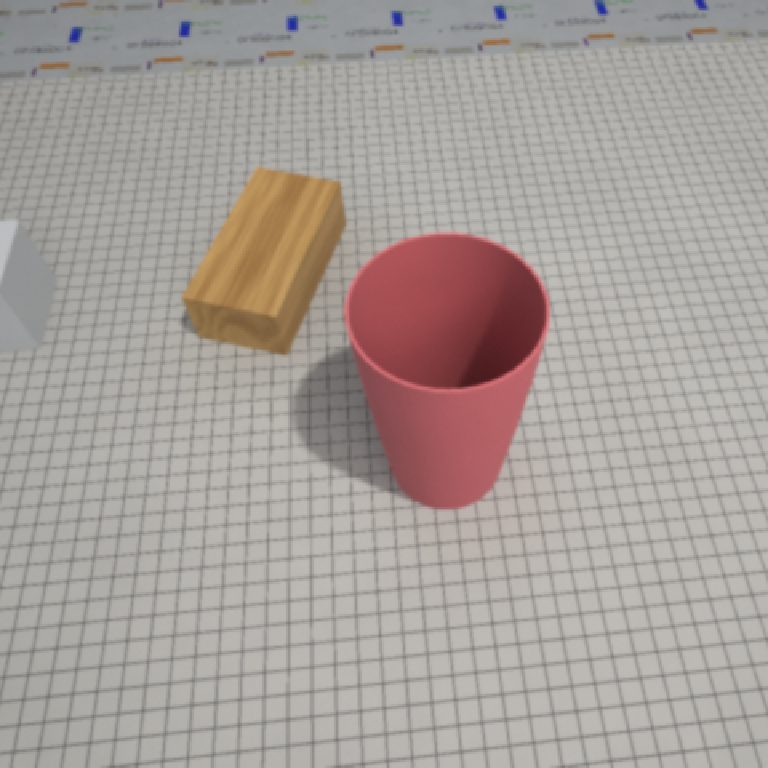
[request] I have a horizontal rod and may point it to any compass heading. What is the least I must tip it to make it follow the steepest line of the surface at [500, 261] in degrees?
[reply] 87
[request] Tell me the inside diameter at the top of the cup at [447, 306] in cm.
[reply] 6.8
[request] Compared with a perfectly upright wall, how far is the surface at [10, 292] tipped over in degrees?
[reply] 0
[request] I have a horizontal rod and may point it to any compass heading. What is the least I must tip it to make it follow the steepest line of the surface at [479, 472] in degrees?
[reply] 84
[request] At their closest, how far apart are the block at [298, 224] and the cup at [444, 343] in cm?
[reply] 7.0
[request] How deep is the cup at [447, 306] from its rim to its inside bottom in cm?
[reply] 10.5
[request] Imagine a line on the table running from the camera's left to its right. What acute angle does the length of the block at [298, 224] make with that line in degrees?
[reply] 73
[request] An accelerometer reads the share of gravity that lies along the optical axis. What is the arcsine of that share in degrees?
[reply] 56
